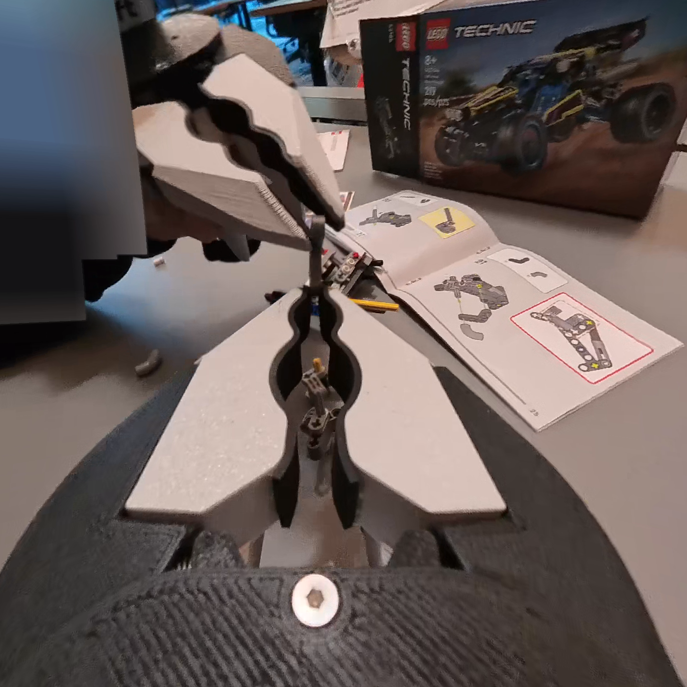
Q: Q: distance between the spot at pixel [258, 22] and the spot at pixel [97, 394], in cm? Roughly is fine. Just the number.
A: 567
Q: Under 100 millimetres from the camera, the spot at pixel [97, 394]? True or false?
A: false
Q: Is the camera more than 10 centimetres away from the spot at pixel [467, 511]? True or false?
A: false
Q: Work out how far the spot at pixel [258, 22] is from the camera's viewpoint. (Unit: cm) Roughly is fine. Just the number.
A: 437
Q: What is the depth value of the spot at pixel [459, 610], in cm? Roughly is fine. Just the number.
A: 5
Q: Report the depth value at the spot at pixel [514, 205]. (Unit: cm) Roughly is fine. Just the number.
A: 35
